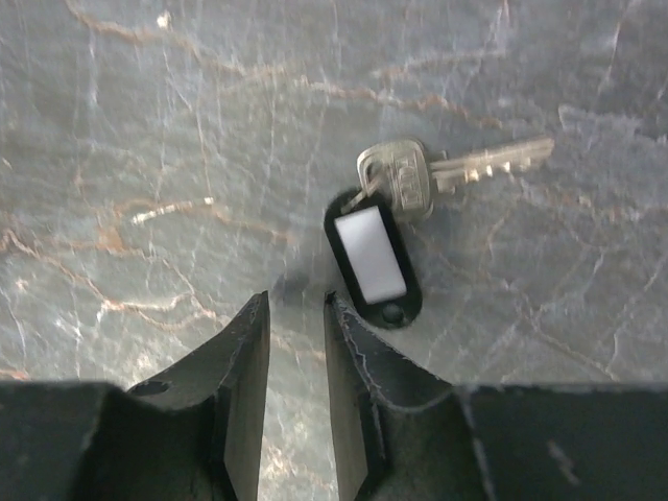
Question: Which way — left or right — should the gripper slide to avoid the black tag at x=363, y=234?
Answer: left

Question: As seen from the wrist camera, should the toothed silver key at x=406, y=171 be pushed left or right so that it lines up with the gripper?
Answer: left

